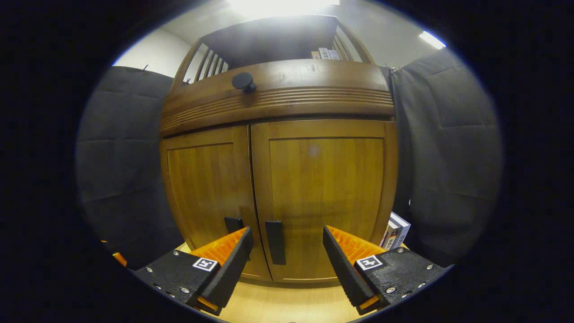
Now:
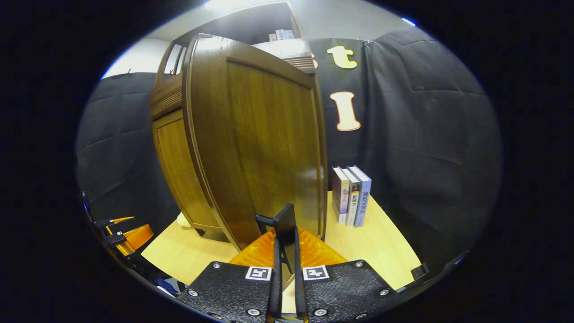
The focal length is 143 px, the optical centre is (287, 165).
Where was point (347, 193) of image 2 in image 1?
moved
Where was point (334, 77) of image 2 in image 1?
hidden
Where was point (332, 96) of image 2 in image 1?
hidden
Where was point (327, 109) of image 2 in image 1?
hidden
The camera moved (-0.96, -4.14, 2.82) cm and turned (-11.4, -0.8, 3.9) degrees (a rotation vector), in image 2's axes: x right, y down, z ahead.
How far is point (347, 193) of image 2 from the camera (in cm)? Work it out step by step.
In image 1: it moved, so can't triangulate
Depth ~ 15.6 cm
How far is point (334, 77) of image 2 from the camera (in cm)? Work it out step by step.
In image 1: hidden, so can't triangulate
Depth ~ 25.3 cm
